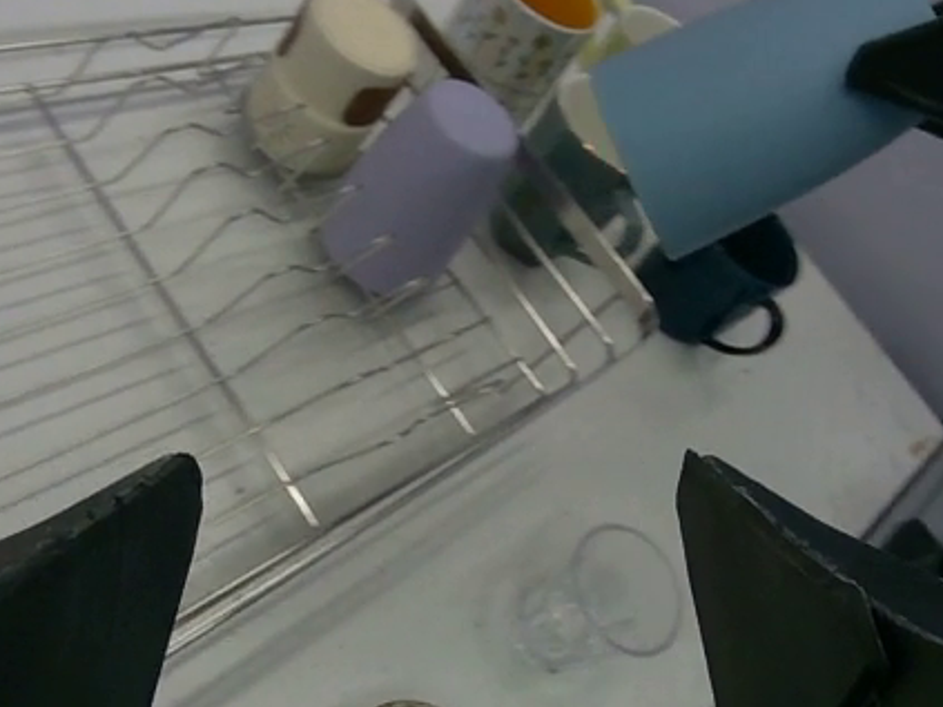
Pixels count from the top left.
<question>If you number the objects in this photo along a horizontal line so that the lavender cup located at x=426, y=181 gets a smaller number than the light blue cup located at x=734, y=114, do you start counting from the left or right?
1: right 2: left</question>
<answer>2</answer>
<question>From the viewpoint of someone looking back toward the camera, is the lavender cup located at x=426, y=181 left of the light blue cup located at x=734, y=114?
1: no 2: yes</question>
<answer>1</answer>
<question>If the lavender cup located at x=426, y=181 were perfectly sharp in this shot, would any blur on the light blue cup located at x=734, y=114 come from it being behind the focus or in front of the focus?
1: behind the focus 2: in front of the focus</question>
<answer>2</answer>
